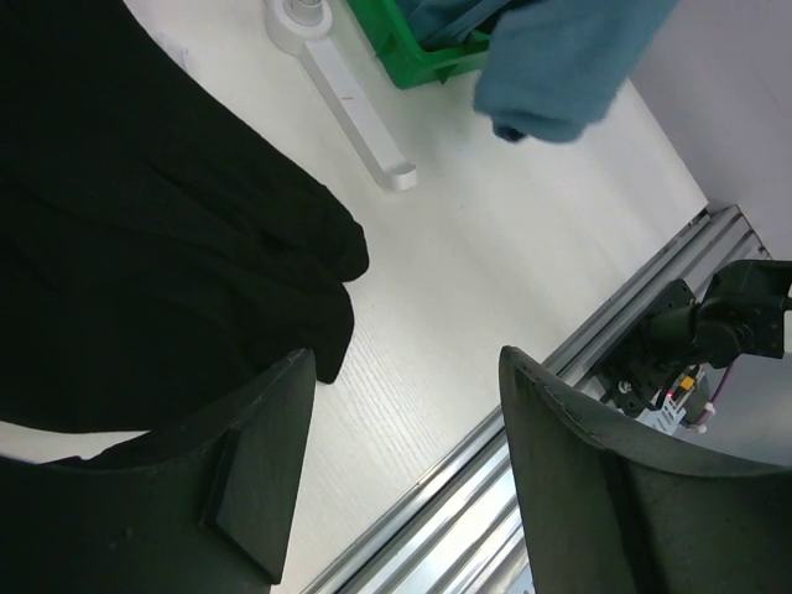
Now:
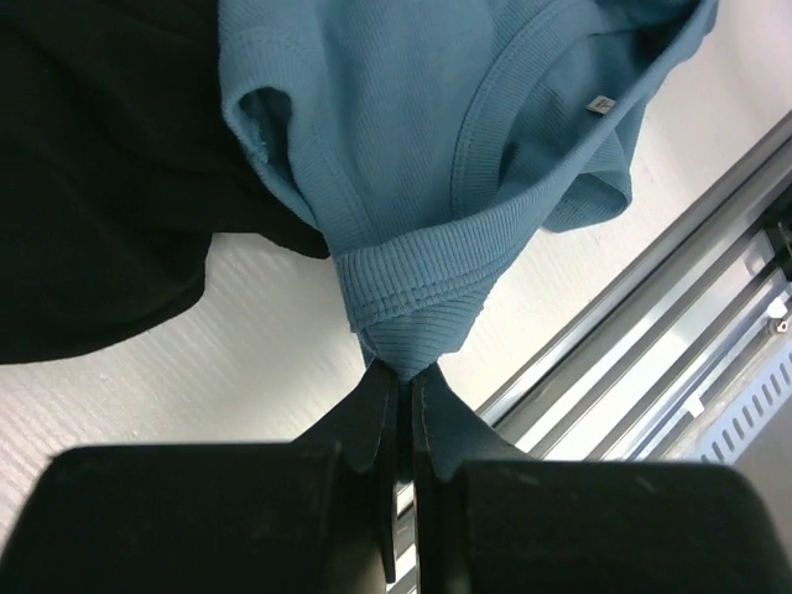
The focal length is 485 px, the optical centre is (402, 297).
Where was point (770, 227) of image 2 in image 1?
[597, 373]
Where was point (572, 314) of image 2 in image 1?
[473, 424]
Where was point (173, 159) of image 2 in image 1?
[270, 331]
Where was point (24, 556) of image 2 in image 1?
on the gripper
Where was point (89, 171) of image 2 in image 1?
[239, 336]
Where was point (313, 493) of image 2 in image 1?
on the gripper
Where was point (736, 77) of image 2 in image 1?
[561, 289]
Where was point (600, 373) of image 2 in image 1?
[495, 462]
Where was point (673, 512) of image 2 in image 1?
on the gripper
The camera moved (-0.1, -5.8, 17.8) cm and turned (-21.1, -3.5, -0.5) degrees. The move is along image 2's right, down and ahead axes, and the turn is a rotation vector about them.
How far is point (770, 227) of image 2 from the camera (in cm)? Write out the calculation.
In image 1: (597, 373)
Lens distortion: small
With the camera's turn undone = (597, 373) rotated by (21.1, 3.5, 0.5) degrees = (635, 194)
Disparity in x = 635 - 770 = -135 px
Pixels from centre = 635 - 402 = 233 px
Depth = (focal length · move right - pixels from centre · move ahead) / disparity = (485 · (-0.1) - 233 · 17.8) / (-135) = (-48.5 - 4147.4) / (-135) = -4195.9 / (-135) = 31.1 cm
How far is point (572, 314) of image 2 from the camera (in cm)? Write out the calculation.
In image 1: (473, 424)
Lens distortion: small
With the camera's turn undone = (473, 424) rotated by (21.1, 3.5, 0.5) degrees = (501, 243)
Disparity in x = 501 - 572 = -71 px
Pixels from centre = 501 - 402 = 99 px
Depth = (focal length · move right - pixels from centre · move ahead) / disparity = (485 · (-0.1) - 99 · 17.8) / (-71) = (-48.5 - 1762.2) / (-71) = -1810.7 / (-71) = 25.5 cm
